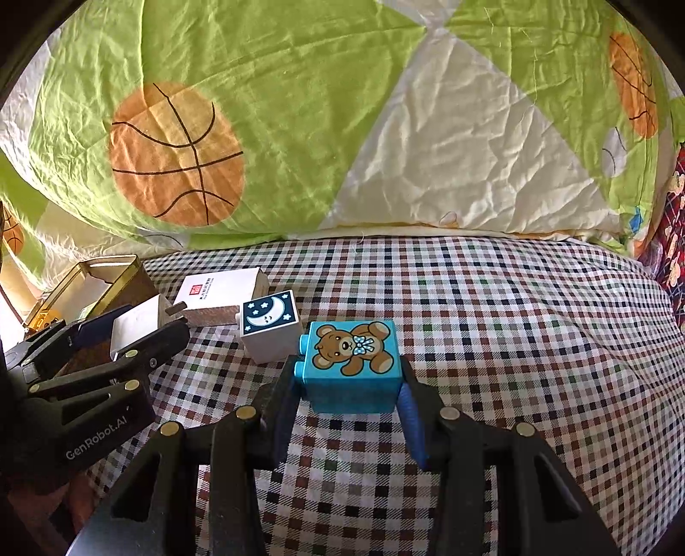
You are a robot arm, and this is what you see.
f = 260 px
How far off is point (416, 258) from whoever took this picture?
About 0.236m.
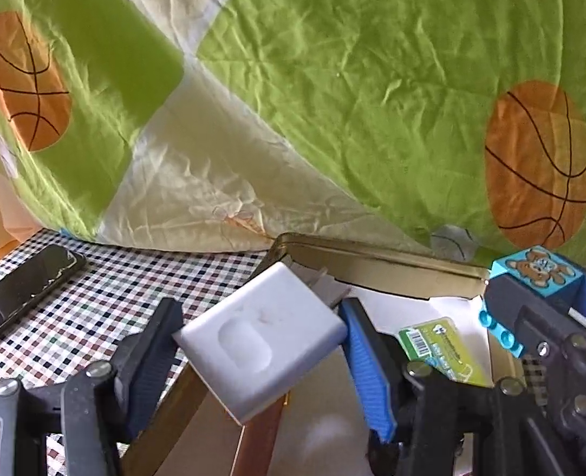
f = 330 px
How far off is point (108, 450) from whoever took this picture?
About 0.048m.
